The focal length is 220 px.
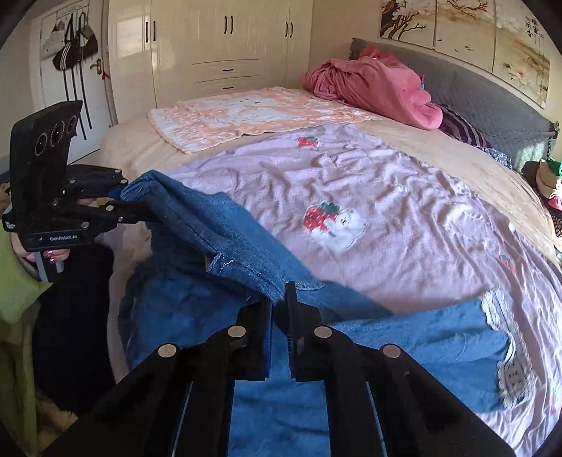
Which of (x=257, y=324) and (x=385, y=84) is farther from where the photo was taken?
(x=385, y=84)

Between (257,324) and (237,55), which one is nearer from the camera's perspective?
(257,324)

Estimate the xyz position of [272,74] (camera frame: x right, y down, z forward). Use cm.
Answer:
(-9.6, -180.5, 217.6)

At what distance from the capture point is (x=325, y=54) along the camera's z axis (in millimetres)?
2071

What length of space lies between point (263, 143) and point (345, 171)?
0.649ft

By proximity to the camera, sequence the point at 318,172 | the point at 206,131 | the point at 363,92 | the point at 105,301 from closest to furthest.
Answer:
the point at 105,301
the point at 318,172
the point at 206,131
the point at 363,92

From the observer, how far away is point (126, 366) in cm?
17.8

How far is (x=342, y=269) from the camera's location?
0.25m

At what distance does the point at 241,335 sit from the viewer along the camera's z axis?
0.07m

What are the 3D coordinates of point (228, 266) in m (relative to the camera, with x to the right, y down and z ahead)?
(-0.028, 0.020, 0.116)

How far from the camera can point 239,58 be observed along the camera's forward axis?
1830 millimetres

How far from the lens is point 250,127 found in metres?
0.65

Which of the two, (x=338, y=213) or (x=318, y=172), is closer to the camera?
(x=338, y=213)

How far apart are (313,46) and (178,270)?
307.9 cm

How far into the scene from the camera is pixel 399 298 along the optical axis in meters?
0.23

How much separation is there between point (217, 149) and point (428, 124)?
116.3 cm

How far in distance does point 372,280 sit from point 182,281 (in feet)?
0.70

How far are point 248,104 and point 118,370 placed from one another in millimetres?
1089

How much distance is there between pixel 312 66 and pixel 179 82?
168.2cm

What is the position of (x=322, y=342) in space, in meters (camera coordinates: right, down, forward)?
(0.015, 0.041, 0.073)

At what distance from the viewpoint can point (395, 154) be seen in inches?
21.58

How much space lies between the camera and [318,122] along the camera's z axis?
2.461 ft

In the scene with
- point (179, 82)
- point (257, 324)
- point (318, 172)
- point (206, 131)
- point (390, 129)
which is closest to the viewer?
point (257, 324)
